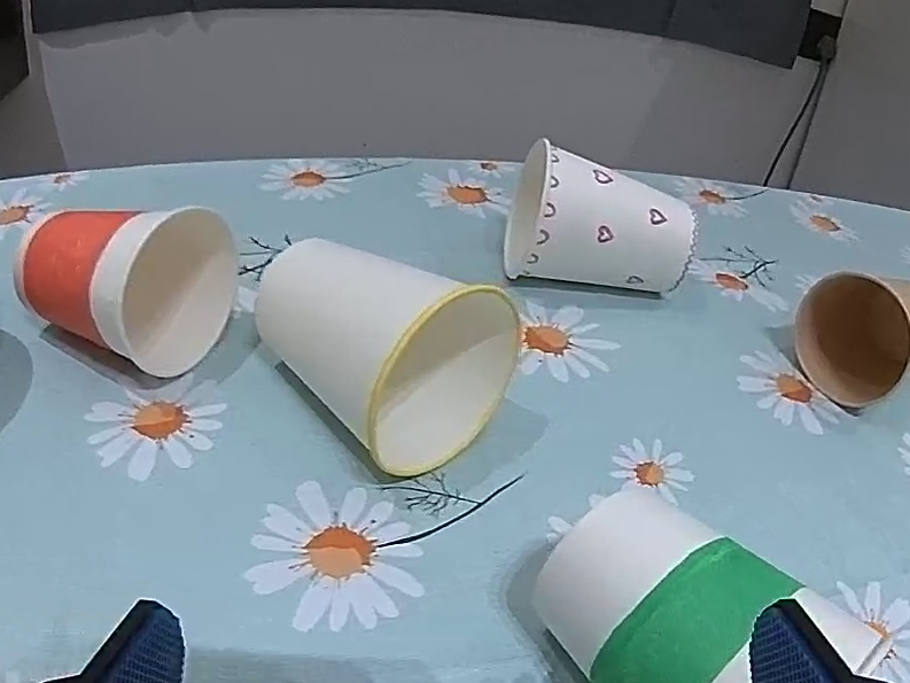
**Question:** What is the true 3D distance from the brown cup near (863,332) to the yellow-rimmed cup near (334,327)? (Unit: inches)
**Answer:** 11.8 in.

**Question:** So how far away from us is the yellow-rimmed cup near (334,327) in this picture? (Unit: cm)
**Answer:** 25.0 cm.

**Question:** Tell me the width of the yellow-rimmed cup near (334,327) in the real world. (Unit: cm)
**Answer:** 6.4 cm.

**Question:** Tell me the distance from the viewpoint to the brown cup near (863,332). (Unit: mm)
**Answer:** 363 mm.

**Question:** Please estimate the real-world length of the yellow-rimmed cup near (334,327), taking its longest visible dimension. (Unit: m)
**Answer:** 0.104 m.

